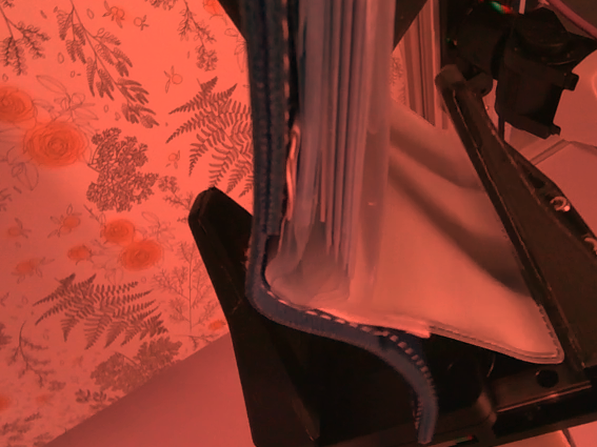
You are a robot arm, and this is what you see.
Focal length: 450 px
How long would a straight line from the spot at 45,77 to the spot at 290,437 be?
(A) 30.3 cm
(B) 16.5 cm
A

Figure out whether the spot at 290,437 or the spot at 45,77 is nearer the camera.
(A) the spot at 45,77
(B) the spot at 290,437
B

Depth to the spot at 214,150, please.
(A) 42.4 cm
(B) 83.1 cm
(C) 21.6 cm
A

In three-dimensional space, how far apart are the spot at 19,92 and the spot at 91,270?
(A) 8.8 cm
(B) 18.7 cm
B

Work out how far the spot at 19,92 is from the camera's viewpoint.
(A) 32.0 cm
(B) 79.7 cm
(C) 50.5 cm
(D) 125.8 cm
A

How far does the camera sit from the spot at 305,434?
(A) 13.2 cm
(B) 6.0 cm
A

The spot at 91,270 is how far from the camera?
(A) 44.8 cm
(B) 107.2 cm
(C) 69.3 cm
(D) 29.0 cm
A

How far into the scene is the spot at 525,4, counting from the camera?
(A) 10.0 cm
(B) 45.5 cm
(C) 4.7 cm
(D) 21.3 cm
B

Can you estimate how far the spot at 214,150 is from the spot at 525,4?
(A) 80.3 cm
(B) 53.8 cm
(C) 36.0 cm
C

